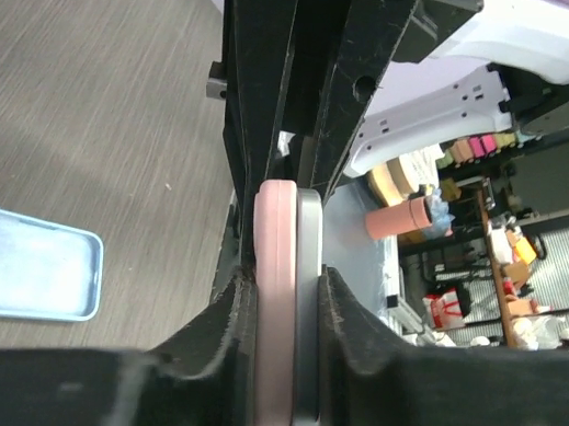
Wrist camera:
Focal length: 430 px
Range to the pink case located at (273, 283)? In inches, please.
4.6 in

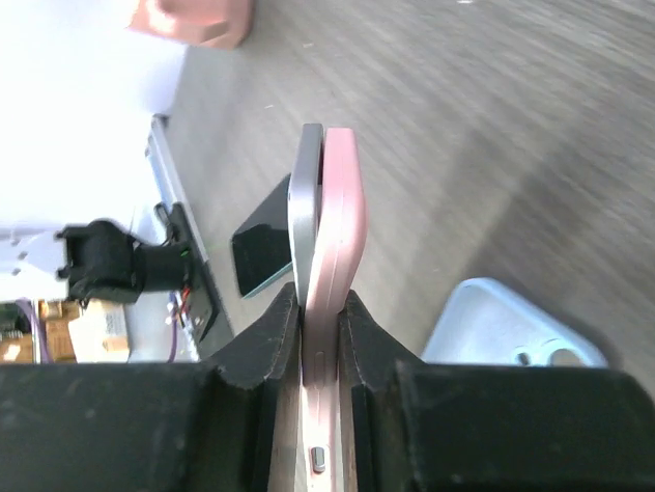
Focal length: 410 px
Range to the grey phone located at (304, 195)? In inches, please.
4.2 in

